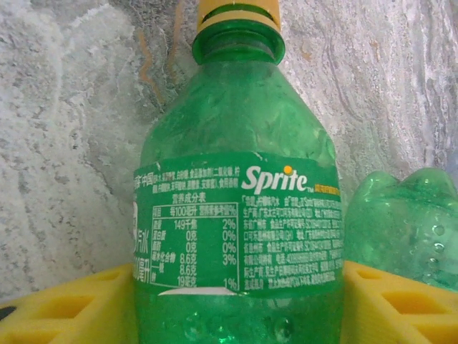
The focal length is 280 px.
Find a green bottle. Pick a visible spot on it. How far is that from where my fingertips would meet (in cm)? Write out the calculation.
Where the fingertips would meet: pixel (236, 278), depth ≈ 9.3 cm
Green bottle: pixel (239, 231), depth ≈ 6.3 cm
Forward = object depth - fingertip depth = 6.3 - 9.3 = -3.0 cm
Right of the fingertips ≈ 0.0 cm
Down from the fingertips ≈ -2.2 cm
Straight-line distance = √(forward² + right² + down²) = √((-3.0)² + 0.0² + (-2.2)²) = 3.7 cm
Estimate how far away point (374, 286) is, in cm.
7.1
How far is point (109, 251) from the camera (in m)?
0.098
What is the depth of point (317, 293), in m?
0.066
